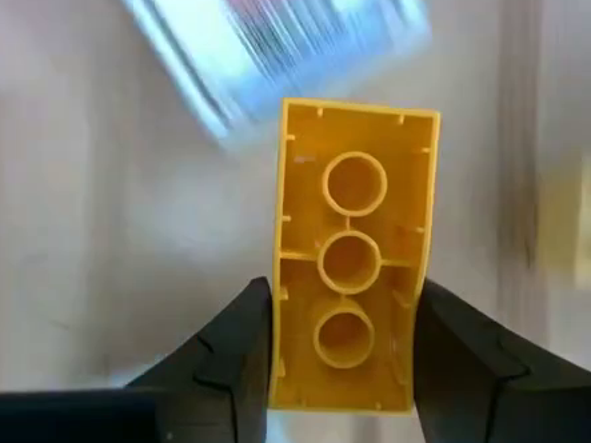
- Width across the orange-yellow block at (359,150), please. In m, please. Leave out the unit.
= 0.030
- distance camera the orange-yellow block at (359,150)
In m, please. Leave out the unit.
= 0.088
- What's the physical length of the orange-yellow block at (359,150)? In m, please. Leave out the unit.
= 0.061
